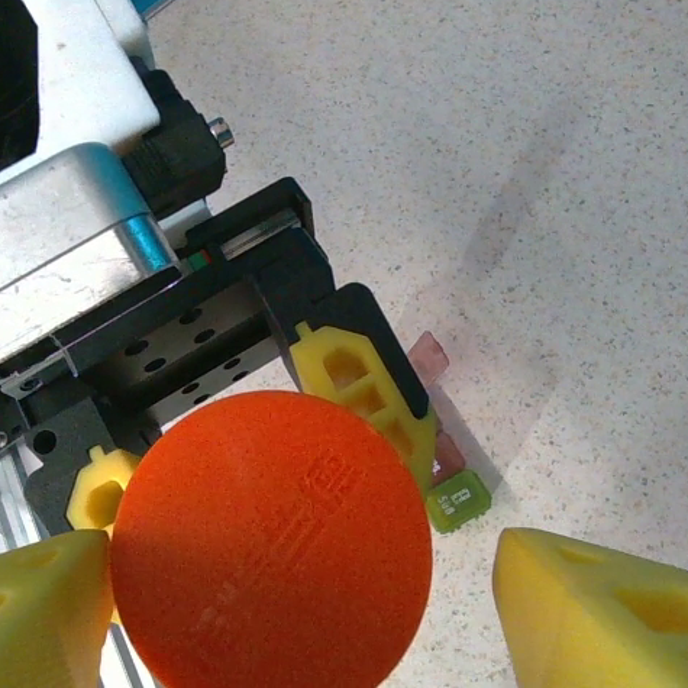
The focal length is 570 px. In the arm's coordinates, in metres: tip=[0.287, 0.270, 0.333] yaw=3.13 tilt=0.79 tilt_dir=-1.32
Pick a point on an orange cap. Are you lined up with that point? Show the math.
Orange cap: pixel (271, 539)
Going straight down, the gripper lands at: (303, 556)
Error right in the image ≈ -0.003 m
Error up in the image ≈ 0.003 m
Image right, in the arm's axes = (cos(yaw), sin(yaw)) = (cos(3.13), sin(3.13)) = (-1.000, 0.012)
Image up, in the arm's axes = (-sin(yaw), cos(yaw)) = (-0.012, -1.000)
Move = error right * image right + error up * image up = -0.003 * (-1.000, 0.012) + 0.003 * (-0.012, -1.000) = (0.003, -0.003) m
Target = tip + move = (0.287, 0.270) + (0.003, -0.003) = (0.290, 0.267) m
Distance to move = sqrt(0.003^2 + (-0.003)^2) = 0.004 m
Lined up (within 0.02 m)? 0.004 < 0.02, so yes
